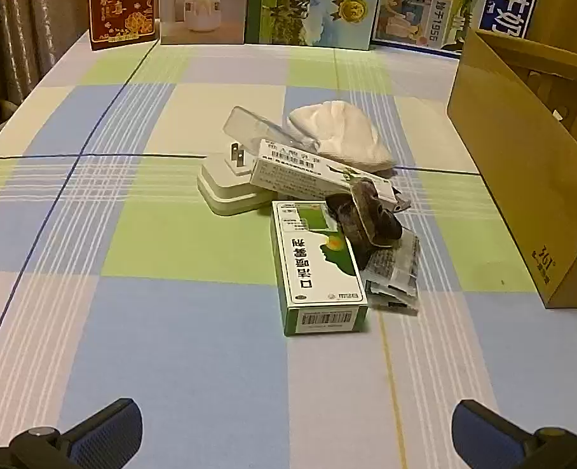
Comparing the white cloth near (x=342, y=133) and the longer white box near (x=307, y=173), the more distant object is the white cloth.
Comparing the green-and-white medicine box near (x=320, y=271) and the white plug adapter near (x=228, y=184), the more distant object is the white plug adapter.
Comparing the spot at (x=380, y=28) and the dark scrunchie near (x=365, y=217), the more distant object is the spot at (x=380, y=28).
Comparing the spot at (x=2, y=363) and the spot at (x=279, y=58), the more distant object is the spot at (x=279, y=58).
Comparing the spot at (x=185, y=433) and the spot at (x=543, y=340), the more distant object is the spot at (x=543, y=340).
Comparing the spot at (x=243, y=92) and the spot at (x=515, y=135), the more distant object is the spot at (x=243, y=92).
In the real scene, the longer white box near (x=307, y=173) and the white cloth near (x=342, y=133) are separated by 3.7 inches, point to point.
As the crow flies, the green-and-white medicine box near (x=320, y=271) to the spot at (x=279, y=58) is 18.1 inches.
